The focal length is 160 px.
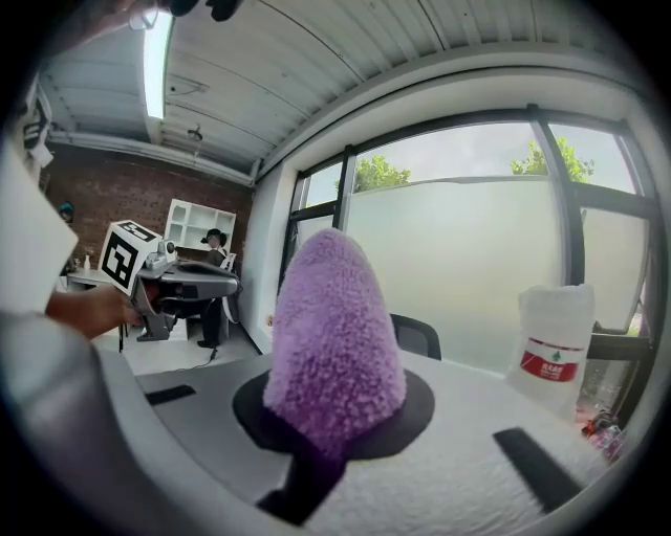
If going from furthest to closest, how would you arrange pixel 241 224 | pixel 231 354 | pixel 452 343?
pixel 241 224, pixel 231 354, pixel 452 343

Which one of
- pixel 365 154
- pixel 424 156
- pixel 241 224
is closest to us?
pixel 424 156

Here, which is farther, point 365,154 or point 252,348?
point 252,348

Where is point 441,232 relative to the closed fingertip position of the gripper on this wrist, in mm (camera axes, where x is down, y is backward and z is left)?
(-259, -845, -711)

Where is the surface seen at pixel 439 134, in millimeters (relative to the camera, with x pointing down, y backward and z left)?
(-1071, -957, -844)

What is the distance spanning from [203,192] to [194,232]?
0.761 metres

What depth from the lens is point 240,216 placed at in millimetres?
2639

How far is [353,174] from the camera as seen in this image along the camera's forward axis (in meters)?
1.546

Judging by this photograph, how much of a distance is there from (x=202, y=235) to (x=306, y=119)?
226.6 cm

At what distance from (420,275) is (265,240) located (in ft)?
6.050

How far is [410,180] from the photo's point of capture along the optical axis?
1142 millimetres

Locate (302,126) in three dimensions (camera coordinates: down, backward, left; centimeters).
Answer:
(-164.4, -151.6, 42.5)

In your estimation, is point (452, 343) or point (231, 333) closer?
point (452, 343)

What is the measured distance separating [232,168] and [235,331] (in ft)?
9.794

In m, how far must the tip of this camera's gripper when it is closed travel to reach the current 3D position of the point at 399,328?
0.439

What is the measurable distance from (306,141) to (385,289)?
74.05 inches

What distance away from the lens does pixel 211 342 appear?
168.6 centimetres

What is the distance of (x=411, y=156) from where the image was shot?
1.137 meters

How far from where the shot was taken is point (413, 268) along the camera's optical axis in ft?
3.526

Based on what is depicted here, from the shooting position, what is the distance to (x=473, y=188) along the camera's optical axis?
80.0 cm

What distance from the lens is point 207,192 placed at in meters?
2.131

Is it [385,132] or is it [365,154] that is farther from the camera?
[365,154]

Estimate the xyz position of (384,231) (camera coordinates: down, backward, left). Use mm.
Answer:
(-259, -1259, -380)

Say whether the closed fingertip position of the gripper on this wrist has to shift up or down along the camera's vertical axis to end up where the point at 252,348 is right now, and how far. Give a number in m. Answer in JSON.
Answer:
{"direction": "down", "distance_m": 1.168}

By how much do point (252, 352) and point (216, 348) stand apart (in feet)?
1.650

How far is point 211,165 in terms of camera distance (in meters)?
1.841

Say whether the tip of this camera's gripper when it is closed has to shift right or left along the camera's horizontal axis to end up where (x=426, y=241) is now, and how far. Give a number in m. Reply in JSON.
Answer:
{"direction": "right", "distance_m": 0.626}
